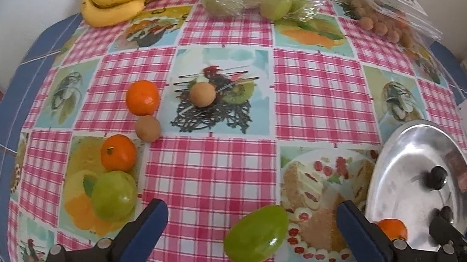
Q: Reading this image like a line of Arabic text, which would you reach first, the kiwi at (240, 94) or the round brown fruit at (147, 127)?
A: the kiwi
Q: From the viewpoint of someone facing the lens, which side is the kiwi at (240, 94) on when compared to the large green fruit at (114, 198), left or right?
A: left
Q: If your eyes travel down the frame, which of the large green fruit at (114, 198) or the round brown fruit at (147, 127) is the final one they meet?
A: the large green fruit
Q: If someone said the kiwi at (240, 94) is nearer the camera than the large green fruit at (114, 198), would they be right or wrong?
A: wrong
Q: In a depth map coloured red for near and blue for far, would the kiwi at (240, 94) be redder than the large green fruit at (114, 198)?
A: no
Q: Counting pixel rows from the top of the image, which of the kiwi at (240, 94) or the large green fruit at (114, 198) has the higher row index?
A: the large green fruit
